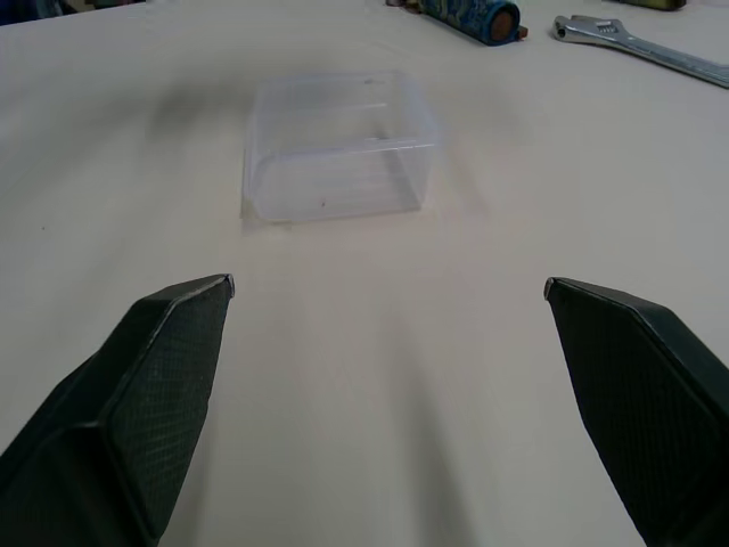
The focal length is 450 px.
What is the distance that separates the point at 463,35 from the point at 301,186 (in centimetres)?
35.9

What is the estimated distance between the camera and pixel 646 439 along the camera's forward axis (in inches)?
2.61

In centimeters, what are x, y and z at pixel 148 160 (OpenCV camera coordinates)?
(-14.7, -7.6, 31.1)

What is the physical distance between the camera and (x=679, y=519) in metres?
0.060

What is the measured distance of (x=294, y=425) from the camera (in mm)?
157

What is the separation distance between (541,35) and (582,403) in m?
0.509

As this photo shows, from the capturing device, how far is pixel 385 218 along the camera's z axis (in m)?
0.256

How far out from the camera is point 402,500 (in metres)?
0.138

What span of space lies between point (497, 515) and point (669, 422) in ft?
0.287

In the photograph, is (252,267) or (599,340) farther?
(252,267)

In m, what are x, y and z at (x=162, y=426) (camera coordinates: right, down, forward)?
(-0.029, 0.023, 0.066)

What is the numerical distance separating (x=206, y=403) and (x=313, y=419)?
0.082m

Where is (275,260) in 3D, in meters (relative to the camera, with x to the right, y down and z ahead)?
(-0.043, -0.005, 0.230)

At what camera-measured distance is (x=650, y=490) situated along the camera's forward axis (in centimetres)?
6.5

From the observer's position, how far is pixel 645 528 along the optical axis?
0.218 feet

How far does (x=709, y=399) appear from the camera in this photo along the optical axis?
0.057 meters

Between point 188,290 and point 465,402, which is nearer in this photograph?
point 188,290

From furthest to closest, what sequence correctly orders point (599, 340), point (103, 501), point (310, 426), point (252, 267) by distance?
point (252, 267), point (310, 426), point (599, 340), point (103, 501)

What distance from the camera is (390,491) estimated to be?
0.140 m

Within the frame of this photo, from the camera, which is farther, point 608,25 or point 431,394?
point 608,25

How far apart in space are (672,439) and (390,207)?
0.209m

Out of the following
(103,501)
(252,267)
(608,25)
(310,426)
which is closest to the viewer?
(103,501)

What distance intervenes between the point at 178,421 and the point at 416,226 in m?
0.194
